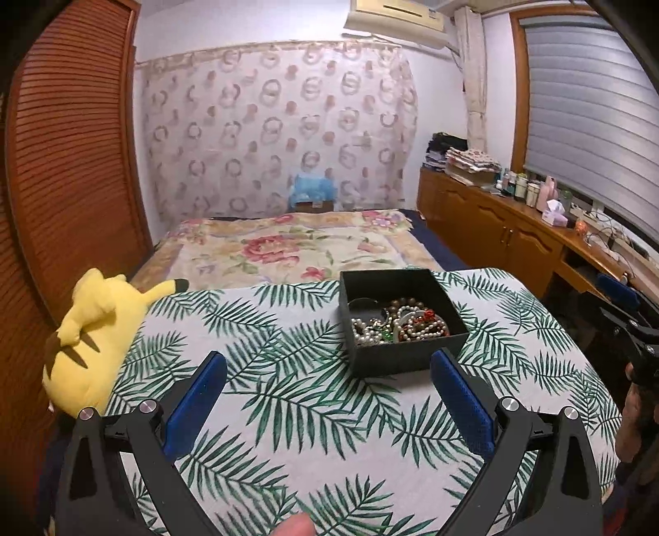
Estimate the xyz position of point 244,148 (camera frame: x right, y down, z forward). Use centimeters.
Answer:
(-67.3, -105.6, 174.5)

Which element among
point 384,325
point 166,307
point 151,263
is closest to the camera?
point 384,325

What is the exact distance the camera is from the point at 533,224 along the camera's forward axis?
1.019 meters

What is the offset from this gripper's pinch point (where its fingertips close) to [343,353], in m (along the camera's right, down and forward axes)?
(0.017, 0.051, 0.162)

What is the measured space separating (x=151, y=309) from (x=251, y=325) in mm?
184

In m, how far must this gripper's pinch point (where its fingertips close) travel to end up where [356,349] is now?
0.105

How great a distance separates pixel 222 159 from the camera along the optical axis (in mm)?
1751

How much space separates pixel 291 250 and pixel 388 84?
170.4cm

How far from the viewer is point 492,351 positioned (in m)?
0.282

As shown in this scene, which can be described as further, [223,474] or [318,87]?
[318,87]

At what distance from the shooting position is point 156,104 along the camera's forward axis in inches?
52.30

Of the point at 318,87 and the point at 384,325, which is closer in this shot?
the point at 384,325

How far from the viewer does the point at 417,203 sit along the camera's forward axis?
224.1 cm

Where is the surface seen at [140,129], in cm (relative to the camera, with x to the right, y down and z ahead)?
(-160.0, -127.8, 140.2)

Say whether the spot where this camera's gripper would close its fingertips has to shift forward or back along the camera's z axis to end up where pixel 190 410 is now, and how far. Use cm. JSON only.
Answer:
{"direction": "back", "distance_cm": 6.0}

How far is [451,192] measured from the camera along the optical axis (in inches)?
67.32

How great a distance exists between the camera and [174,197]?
5.971 feet

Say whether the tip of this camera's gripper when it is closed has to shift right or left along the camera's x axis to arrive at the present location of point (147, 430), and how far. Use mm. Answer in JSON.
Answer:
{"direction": "left", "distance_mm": 53}

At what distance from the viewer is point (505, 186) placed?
4.683ft

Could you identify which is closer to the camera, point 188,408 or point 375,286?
point 188,408

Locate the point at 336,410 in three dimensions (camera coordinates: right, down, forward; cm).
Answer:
(0.7, 12.9, 22.9)

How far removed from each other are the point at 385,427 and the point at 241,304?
0.846 feet

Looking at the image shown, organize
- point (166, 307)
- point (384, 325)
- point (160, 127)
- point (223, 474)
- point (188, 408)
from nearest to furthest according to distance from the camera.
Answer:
point (188, 408) < point (223, 474) < point (384, 325) < point (166, 307) < point (160, 127)

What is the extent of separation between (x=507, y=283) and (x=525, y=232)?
1038mm

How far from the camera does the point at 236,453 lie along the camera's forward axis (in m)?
0.183

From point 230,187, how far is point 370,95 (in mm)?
1399

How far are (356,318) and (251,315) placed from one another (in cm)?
14.5
